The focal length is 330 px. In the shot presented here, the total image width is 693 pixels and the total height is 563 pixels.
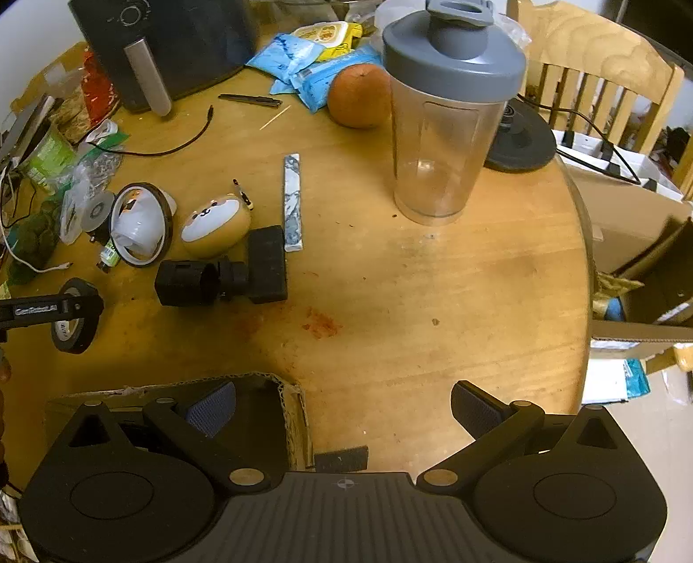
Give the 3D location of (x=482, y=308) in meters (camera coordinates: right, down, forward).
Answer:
(0.117, 0.022, 0.266)

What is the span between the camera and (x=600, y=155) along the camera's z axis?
1.563 feet

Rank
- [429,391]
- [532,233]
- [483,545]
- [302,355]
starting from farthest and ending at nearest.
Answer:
[532,233], [302,355], [429,391], [483,545]

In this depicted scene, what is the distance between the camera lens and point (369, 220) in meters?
0.309

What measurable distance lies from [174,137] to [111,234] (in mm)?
196

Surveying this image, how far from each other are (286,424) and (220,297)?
14.8 cm

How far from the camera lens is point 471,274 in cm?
27.9

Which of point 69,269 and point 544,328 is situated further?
point 69,269

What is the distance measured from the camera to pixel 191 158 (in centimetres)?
37.4

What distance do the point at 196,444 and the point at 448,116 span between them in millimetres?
206

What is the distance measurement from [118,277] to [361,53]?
41.7cm

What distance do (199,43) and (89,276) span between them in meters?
0.364

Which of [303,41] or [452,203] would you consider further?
[303,41]

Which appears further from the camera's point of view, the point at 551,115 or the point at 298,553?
the point at 551,115

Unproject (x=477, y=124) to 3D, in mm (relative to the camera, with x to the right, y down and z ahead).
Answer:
(83, -101, 182)

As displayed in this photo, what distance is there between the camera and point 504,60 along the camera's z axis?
0.139 meters

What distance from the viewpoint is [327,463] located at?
22.7 centimetres

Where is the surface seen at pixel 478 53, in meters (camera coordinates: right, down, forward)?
(0.070, -0.123, 0.136)

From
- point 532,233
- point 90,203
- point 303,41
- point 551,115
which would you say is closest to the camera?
point 532,233

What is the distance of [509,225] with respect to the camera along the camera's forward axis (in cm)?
29.6

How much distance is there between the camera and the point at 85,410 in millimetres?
66

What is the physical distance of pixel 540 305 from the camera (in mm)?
262

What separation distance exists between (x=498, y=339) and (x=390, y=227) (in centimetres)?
14.0
